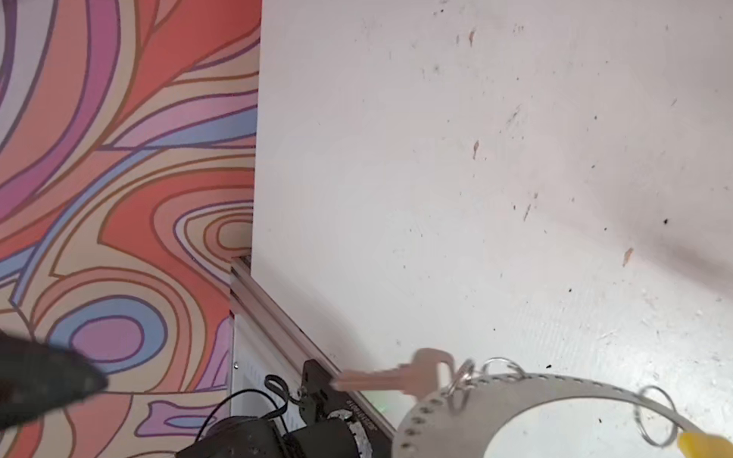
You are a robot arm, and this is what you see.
Operator: Does the gap between the lens and the spot at pixel (147, 13) exceed 49 inches?
A) No
B) Yes
Robot: A
Operator: how much further back is the spot at pixel (231, 327) compared to the spot at pixel (143, 72)
A) 6 inches
B) 24 inches
C) 12 inches
D) 50 inches
Robot: A
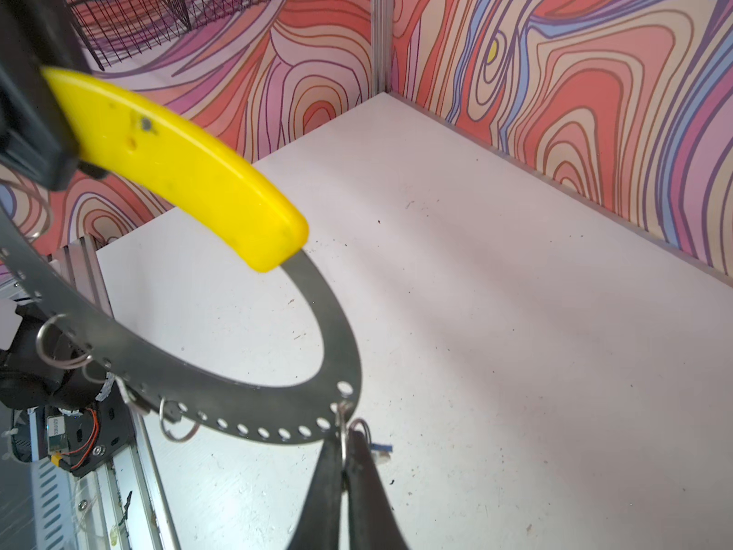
Operator: Does the gap between the lens and the spot at pixel (67, 484) exceed 10 inches?
A) No
B) Yes
Robot: B
Operator: how much further back is the spot at pixel (315, 150) compared to the spot at pixel (103, 60)
A) 9 inches
B) 5 inches
C) 17 inches
Robot: A
